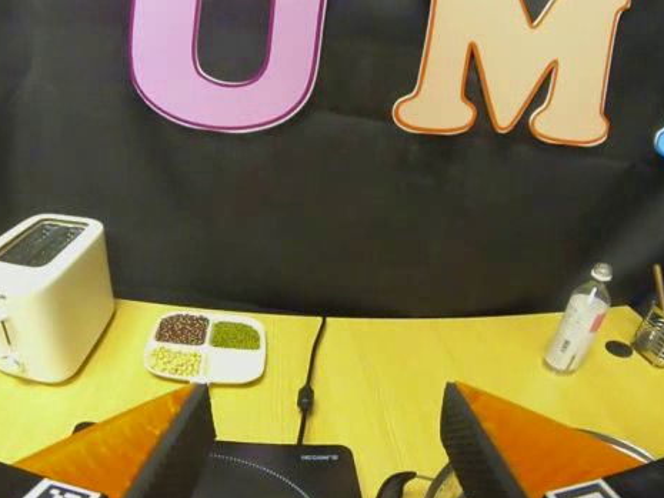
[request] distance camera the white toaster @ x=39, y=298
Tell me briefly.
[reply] The white toaster @ x=39, y=298 lies at roughly 389 mm from the camera.
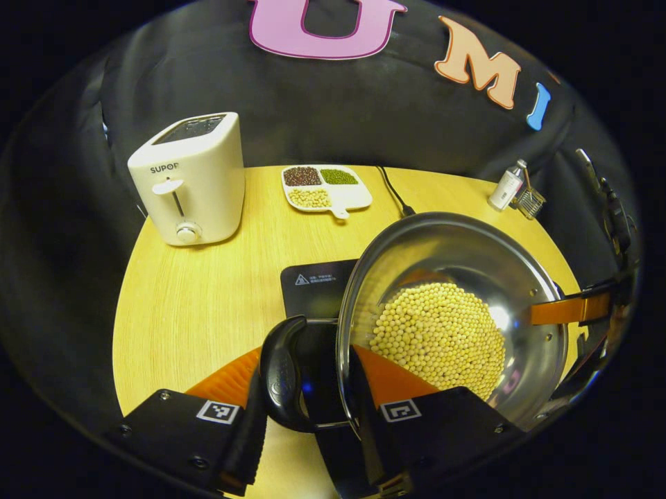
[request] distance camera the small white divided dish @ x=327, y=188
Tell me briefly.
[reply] The small white divided dish @ x=327, y=188 lies at roughly 385 mm from the camera.
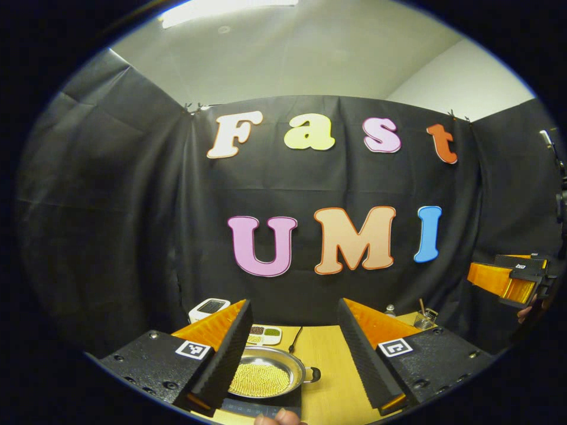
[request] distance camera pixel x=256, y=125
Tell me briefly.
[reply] Pixel x=256, y=125 lies at roughly 843 mm from the camera.
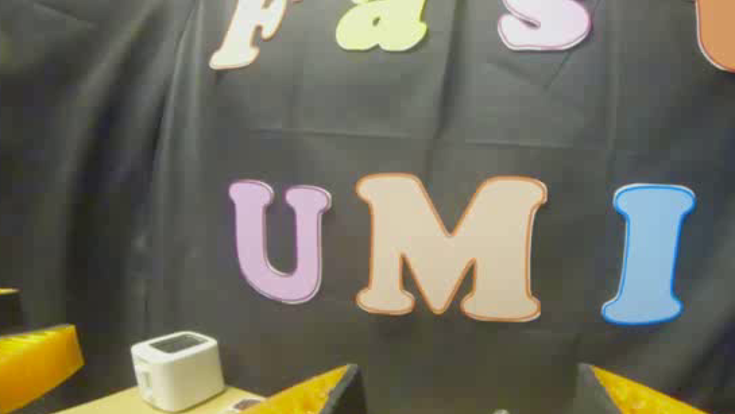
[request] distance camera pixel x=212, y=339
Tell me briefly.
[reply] Pixel x=212, y=339 lies at roughly 987 mm from the camera.
